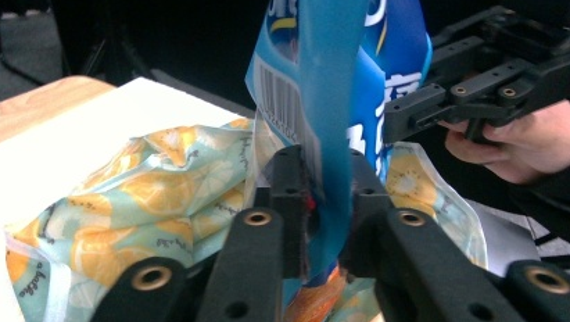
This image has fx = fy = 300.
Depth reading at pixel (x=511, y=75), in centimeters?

approx. 16.5 cm

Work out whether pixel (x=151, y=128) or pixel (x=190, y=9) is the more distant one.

pixel (x=190, y=9)

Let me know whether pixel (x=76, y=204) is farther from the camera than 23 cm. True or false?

false

